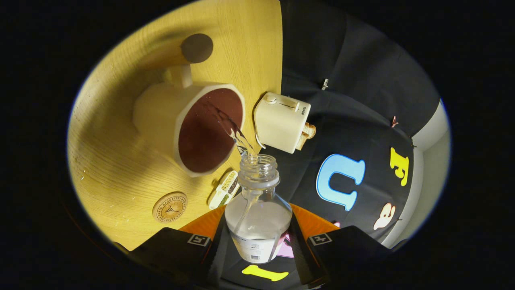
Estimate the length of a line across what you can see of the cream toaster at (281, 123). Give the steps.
Real size ≈ 14.9 cm
Endpoints: (253, 114), (303, 130)
Size in the image = sqrt((303 - 253)^2 + (130 - 114)^2) = 52 px
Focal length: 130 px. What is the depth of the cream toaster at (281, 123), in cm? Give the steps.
Distance = focal length * real size / size in the image = 130 * 14.9 / 52 = 37.2 cm
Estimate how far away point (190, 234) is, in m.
0.063
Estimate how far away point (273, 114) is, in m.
0.347
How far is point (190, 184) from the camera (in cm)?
25.1
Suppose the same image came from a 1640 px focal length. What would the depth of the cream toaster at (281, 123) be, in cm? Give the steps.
Distance = focal length * real size / size in the image = 1640 * 14.9 / 52 = 469.9 cm
